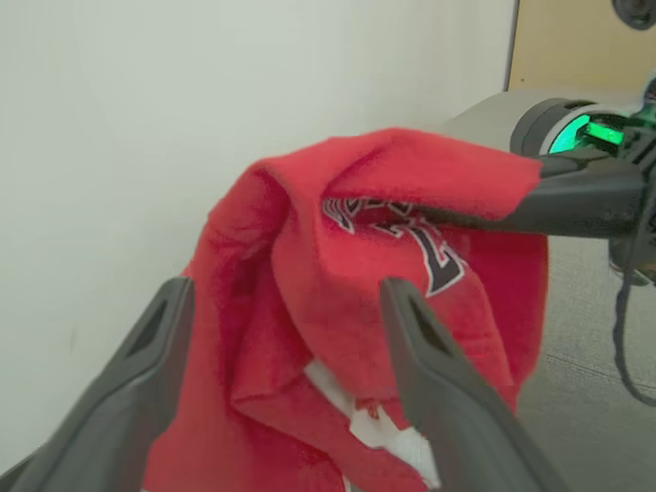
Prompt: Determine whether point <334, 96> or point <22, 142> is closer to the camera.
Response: point <22, 142>

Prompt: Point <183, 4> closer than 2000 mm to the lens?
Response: yes

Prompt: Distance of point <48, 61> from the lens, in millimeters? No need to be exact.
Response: 565 mm

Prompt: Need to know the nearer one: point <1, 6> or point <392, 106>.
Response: point <1, 6>

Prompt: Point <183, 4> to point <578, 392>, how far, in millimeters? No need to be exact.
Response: 743 mm

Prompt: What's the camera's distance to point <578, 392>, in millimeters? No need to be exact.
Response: 454 mm

